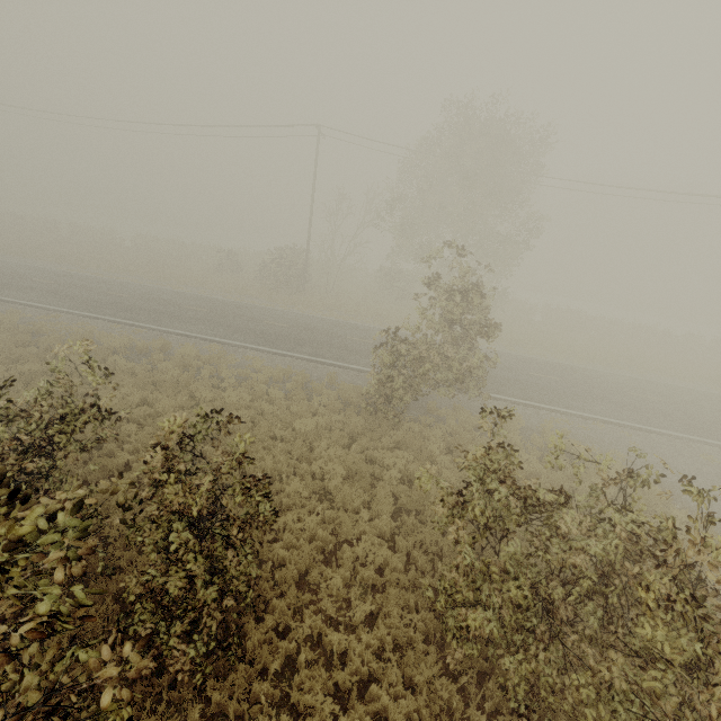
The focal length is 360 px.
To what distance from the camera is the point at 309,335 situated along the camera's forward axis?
19812mm

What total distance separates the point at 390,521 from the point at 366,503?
0.73 m

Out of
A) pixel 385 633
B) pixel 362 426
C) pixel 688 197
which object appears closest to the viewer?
pixel 385 633

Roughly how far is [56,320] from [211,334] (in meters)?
7.24

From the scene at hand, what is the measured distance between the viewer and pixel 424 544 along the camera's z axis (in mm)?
7961

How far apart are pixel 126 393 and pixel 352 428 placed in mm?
7803

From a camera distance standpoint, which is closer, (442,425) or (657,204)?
(442,425)

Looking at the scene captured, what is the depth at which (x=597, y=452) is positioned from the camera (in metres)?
13.1

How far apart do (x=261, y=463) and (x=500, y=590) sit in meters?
6.38

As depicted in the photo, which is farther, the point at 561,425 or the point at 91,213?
the point at 91,213

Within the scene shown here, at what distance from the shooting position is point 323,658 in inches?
237

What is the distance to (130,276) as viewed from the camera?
27.4 metres

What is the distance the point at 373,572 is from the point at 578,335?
94.9 ft

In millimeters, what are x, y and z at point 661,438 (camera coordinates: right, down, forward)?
(12376, 3215, 14805)

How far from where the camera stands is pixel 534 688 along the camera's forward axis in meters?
5.85

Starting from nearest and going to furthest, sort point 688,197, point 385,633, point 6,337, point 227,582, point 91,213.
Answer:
point 227,582 < point 385,633 < point 6,337 < point 688,197 < point 91,213

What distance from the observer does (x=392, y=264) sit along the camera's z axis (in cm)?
3100

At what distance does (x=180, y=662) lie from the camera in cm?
491

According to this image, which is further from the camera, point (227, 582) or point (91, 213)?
point (91, 213)

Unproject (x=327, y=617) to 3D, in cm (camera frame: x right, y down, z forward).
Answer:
(-61, 476, 667)
